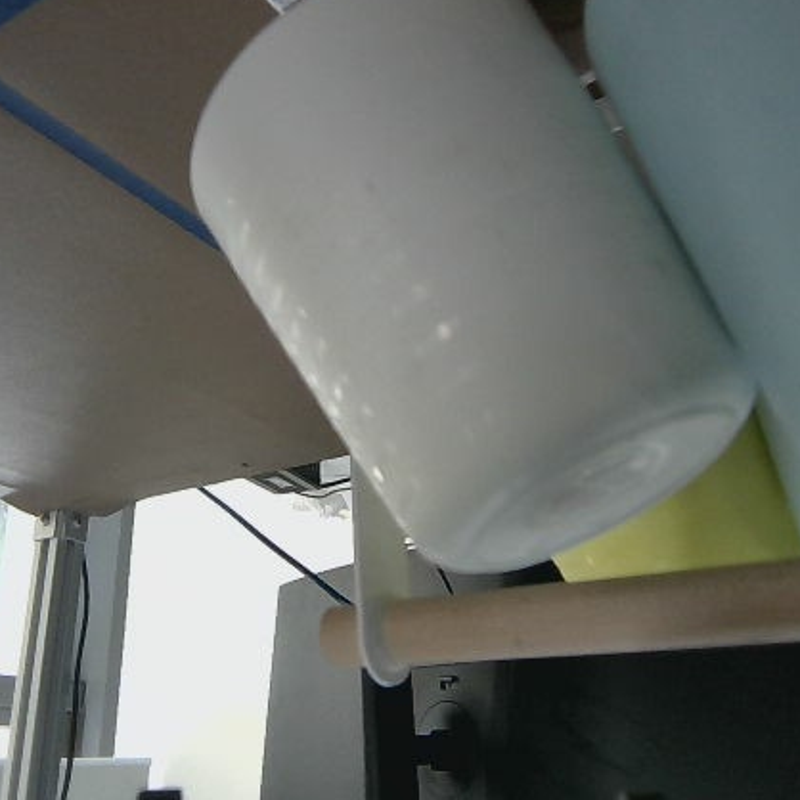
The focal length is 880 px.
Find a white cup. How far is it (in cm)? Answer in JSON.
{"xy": [437, 224], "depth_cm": 12.6}
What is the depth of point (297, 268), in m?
0.141
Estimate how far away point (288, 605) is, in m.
0.911
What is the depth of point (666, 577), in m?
0.162
